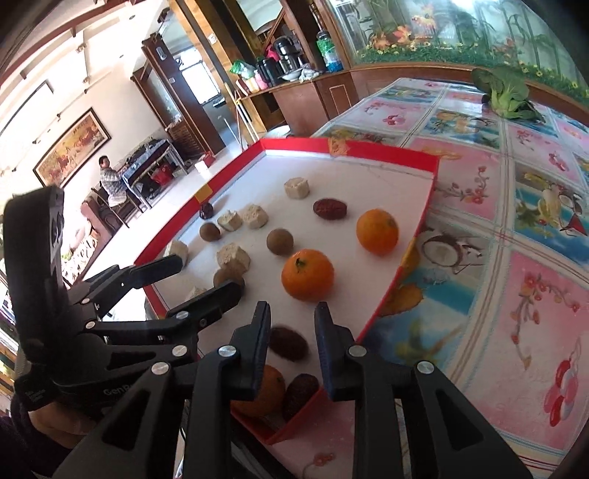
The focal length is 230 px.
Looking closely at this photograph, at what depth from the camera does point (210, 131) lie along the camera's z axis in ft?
10.066

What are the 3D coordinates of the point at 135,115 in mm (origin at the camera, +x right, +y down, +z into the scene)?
(-3134, -2685, 3141)

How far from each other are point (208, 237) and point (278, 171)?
0.126m

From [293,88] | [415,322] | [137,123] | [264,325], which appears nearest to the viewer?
[264,325]

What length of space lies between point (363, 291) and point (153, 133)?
5098mm

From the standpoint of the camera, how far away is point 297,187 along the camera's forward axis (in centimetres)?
22.2

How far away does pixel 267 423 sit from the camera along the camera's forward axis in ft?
0.344

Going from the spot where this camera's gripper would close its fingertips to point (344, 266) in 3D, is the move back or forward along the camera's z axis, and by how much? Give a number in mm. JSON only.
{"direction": "forward", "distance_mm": 32}

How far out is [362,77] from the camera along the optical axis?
1035 millimetres

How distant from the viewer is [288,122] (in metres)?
1.556

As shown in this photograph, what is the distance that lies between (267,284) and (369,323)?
8.9 cm

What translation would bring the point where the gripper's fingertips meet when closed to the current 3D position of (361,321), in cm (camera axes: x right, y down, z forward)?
(4.2, 0.8, 0.2)

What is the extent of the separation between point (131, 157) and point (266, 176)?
4460 mm

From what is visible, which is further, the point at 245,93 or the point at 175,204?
the point at 175,204

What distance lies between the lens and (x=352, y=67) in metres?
1.019

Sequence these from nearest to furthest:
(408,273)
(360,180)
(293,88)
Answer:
(408,273), (360,180), (293,88)

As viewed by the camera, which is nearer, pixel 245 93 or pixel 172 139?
pixel 245 93

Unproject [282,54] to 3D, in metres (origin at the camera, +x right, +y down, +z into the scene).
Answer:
(-0.074, -1.467, 1.245)

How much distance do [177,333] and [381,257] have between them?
0.459 feet

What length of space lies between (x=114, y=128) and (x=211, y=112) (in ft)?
6.867

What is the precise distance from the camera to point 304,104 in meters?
1.311

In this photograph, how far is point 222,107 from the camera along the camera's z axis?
3.577m

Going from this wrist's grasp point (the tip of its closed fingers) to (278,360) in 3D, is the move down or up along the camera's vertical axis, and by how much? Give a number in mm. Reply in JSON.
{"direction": "down", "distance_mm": 35}

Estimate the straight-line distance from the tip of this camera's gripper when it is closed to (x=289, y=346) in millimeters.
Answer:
24

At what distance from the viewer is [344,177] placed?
22.9 centimetres

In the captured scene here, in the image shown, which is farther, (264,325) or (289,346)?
(289,346)

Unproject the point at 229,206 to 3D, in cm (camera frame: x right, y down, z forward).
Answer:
(-7.8, -5.2, 27.0)
